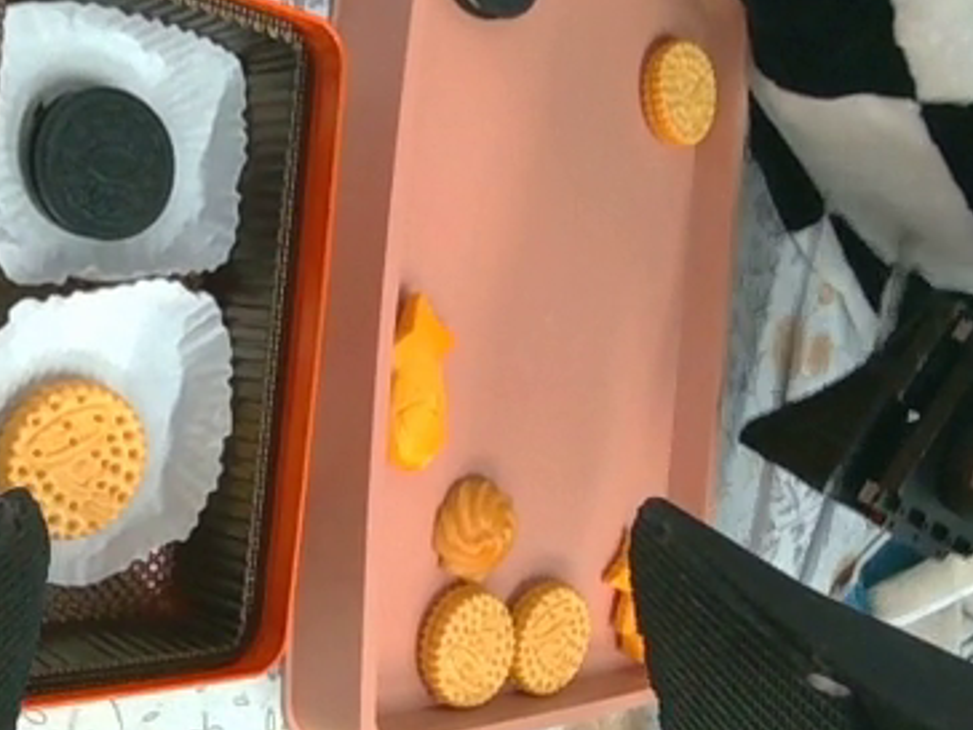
The pink tray @ [522, 209] is where the black cookie @ [97, 156] has to end up. Which way does it move, left or right?
(a) left (b) right
-> (b)
Is the width of the black cookie @ [97, 156] under 100 millimetres?
(a) Yes (b) No
-> (a)
